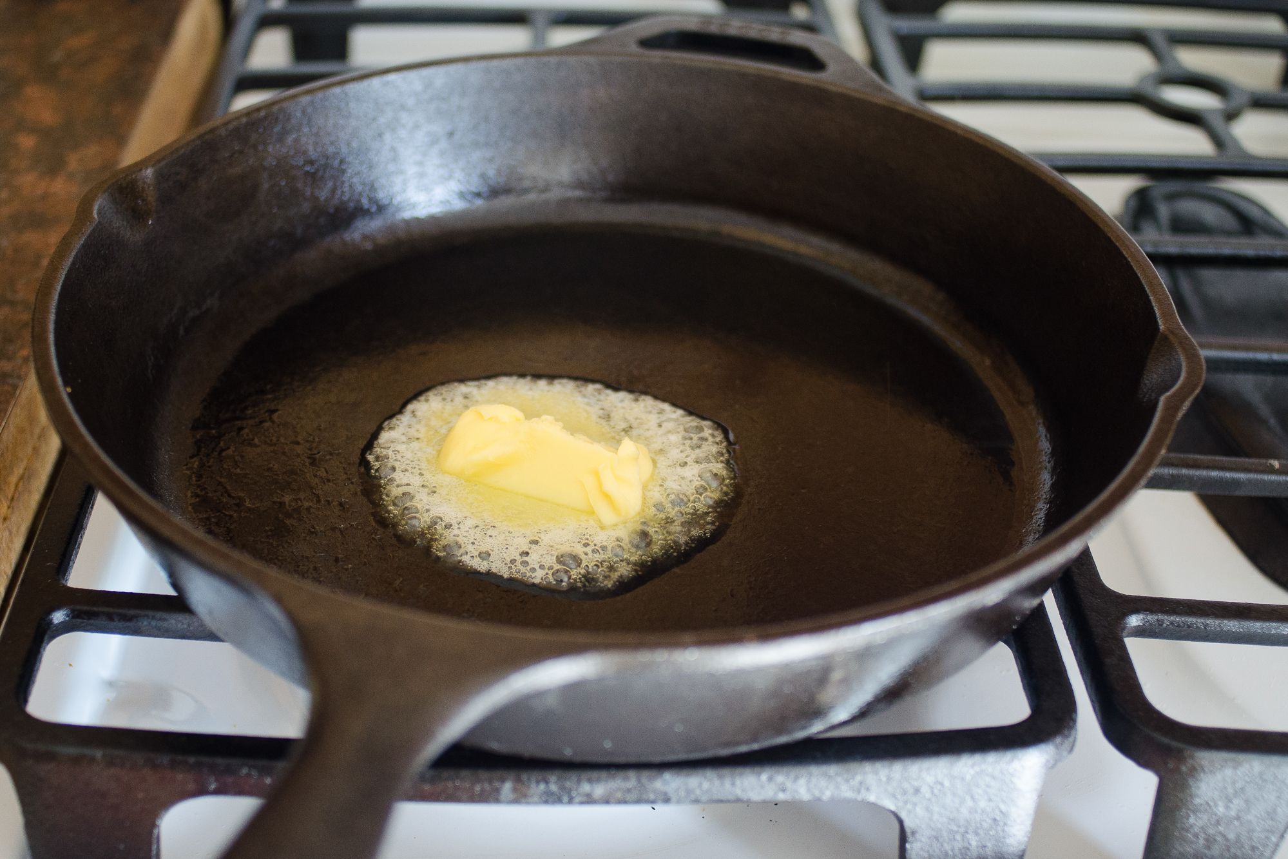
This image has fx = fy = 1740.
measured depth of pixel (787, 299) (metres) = 0.60
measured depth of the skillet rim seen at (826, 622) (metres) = 0.39
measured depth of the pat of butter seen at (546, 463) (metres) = 0.50
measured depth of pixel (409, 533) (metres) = 0.50
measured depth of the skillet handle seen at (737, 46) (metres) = 0.64
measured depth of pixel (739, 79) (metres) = 0.61
